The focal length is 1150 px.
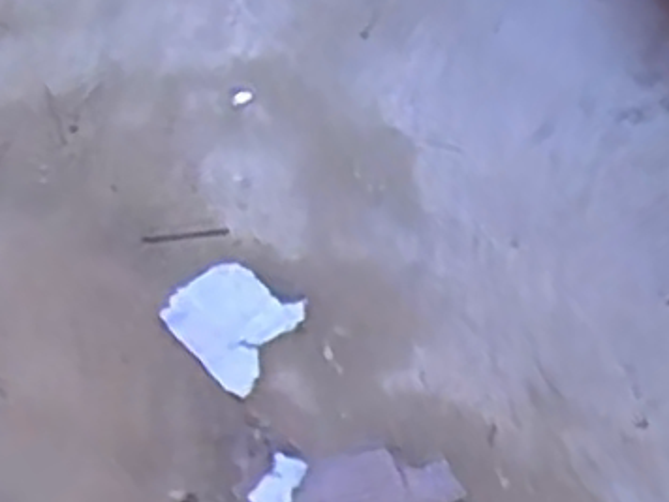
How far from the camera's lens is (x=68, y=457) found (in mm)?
764

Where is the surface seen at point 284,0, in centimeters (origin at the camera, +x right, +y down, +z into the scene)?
(-5.1, -24.9, 116.7)

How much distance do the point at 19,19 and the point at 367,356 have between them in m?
0.528

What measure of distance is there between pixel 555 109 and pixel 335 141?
0.680 feet

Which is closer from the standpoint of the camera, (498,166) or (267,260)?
(267,260)

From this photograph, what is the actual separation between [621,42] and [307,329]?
50.4cm

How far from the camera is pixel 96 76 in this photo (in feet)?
3.462

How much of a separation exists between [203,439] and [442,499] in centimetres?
16.6

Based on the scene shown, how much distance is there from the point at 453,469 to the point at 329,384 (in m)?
0.108

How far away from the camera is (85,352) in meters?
0.830

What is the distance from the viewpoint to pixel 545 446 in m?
0.807

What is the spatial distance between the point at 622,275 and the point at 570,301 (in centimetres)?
5.9

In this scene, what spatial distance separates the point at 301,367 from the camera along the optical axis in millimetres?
835

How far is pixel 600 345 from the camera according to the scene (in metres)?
0.881

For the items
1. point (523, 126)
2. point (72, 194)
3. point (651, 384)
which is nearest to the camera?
point (651, 384)

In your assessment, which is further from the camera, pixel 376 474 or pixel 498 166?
pixel 498 166

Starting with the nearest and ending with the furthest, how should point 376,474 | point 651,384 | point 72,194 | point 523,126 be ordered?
point 376,474 < point 651,384 < point 72,194 < point 523,126

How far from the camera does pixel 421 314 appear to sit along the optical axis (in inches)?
34.74

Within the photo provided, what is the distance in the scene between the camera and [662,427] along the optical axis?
2.704 ft

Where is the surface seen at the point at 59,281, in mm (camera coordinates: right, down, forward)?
(-212, 23, 870)

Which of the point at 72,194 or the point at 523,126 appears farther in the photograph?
the point at 523,126

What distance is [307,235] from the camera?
36.93 inches

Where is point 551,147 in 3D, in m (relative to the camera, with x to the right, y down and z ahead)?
(0.190, -0.090, 1.044)
